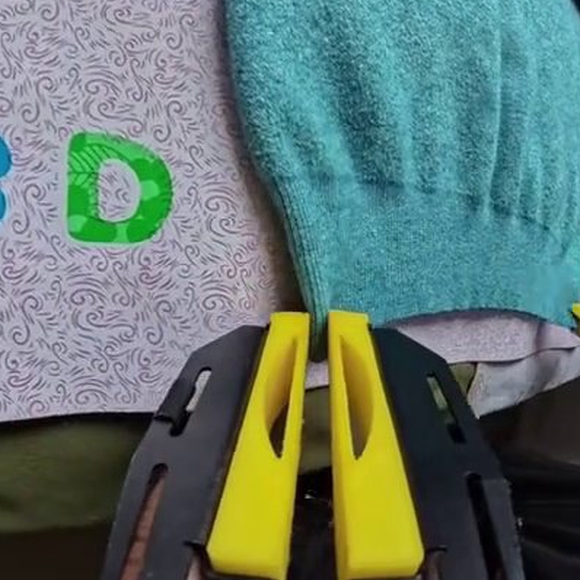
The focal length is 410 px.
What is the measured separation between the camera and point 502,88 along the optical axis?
0.25 meters

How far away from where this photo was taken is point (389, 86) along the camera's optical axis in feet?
0.61

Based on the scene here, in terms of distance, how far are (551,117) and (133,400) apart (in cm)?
37.1

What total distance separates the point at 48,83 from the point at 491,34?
26.1 cm

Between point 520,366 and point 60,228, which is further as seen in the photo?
point 520,366

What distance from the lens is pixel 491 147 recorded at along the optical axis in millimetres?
239

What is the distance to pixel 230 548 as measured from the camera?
61 millimetres

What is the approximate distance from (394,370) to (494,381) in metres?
0.27

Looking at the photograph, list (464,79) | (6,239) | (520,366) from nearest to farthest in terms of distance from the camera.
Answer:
1. (6,239)
2. (464,79)
3. (520,366)

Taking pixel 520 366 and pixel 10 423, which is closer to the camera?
pixel 10 423

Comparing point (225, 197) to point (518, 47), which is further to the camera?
point (518, 47)

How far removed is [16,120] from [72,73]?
2.5 centimetres

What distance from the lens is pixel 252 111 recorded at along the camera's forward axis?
151 mm

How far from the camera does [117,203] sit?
0.14 meters

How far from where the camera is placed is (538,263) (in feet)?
1.01

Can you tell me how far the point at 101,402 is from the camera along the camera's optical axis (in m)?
0.14

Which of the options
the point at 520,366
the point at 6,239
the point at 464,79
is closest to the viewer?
the point at 6,239

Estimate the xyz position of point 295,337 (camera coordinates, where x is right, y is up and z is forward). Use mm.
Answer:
(1, -13, 115)

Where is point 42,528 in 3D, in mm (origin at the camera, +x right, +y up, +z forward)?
(-108, -100, 139)

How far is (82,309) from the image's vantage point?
0.444ft

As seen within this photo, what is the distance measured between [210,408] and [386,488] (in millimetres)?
42

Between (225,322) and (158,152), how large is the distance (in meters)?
0.07

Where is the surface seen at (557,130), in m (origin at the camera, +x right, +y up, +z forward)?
(0.232, 0.144, 0.301)
